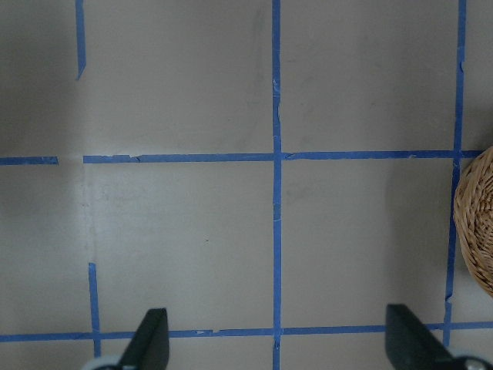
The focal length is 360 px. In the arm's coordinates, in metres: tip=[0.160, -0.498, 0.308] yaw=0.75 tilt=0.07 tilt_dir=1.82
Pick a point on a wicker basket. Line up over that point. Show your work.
Wicker basket: at (473, 202)
Going straight down, the gripper lands at: (251, 219)
Offset right in the image: about 0.248 m
Offset up in the image: about 0.022 m
Image right, in the arm's axes = (cos(yaw), sin(yaw)) = (cos(0.75), sin(0.75)) = (0.732, 0.682)
Image up, in the arm's axes = (-sin(yaw), cos(yaw)) = (-0.682, 0.732)
Move = offset right * image right + offset up * image up = 0.248 * (0.732, 0.682) + 0.022 * (-0.682, 0.732) = (0.167, 0.185) m
Goal = tip + move = (0.160, -0.498) + (0.167, 0.185) = (0.327, -0.313) m
Length of the move = sqrt(0.167^2 + 0.185^2) = 0.249 m
Already lined up (within 0.02 m)? 0.249 >= 0.02, so no
